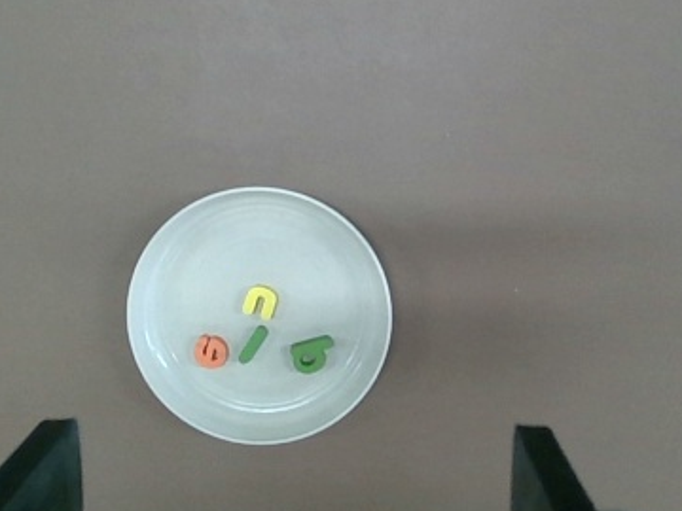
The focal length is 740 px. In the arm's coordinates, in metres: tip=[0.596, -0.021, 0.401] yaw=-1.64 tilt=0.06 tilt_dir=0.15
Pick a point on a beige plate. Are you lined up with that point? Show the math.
Beige plate: at (171, 379)
Spot straight below the gripper: (339, 223)
Offset right in the picture: about -0.131 m
Offset up in the picture: about -0.120 m
Picture right, in the arm's axes = (cos(yaw), sin(yaw)) = (cos(-1.64), sin(-1.64)) = (-0.069, -0.998)
Picture up, in the arm's axes = (-sin(yaw), cos(yaw)) = (0.998, -0.069)
Move = offset right * picture right + offset up * picture up = -0.131 * (-0.069, -0.998) + (-0.120) * (0.998, -0.069) = (-0.111, 0.139) m
Target = tip + move = (0.596, -0.021) + (-0.111, 0.139) = (0.485, 0.118) m
Distance to move = sqrt((-0.111)^2 + 0.139^2) = 0.178 m
Lined up (within 0.02 m)? 0.178 >= 0.02, so no
